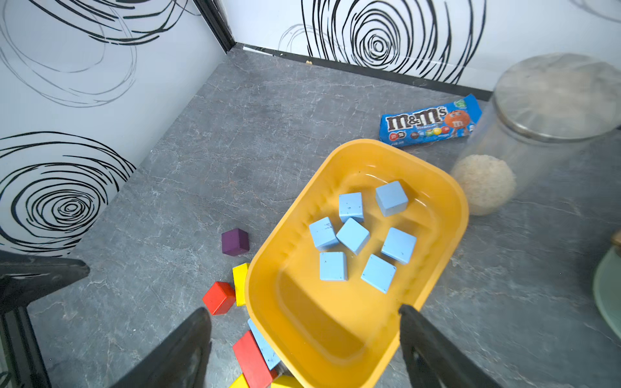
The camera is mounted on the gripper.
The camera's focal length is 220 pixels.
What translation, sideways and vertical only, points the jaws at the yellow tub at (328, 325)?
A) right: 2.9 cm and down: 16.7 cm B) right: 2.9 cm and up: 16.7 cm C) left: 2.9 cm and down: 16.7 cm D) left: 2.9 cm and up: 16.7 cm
A) right: 2.9 cm and down: 16.7 cm
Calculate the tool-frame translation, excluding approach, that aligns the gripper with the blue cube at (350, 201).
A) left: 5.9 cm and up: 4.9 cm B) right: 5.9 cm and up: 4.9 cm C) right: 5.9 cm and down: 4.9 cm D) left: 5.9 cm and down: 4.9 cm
C) right: 5.9 cm and down: 4.9 cm
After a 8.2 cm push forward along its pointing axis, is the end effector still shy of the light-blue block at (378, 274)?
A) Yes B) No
A) Yes
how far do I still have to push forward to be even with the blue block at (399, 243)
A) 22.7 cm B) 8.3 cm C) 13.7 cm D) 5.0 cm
C) 13.7 cm
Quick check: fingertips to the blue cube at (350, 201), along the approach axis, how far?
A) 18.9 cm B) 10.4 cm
A) 18.9 cm
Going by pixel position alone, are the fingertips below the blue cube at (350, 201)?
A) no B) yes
B) yes
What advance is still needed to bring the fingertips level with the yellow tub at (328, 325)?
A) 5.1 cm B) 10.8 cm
B) 10.8 cm
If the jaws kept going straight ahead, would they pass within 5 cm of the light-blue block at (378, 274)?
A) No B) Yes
A) No
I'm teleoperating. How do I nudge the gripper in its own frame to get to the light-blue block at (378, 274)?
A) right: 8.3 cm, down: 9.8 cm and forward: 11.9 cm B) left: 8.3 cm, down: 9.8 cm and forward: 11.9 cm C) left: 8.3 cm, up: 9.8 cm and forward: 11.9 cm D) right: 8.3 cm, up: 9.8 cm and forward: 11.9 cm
A) right: 8.3 cm, down: 9.8 cm and forward: 11.9 cm
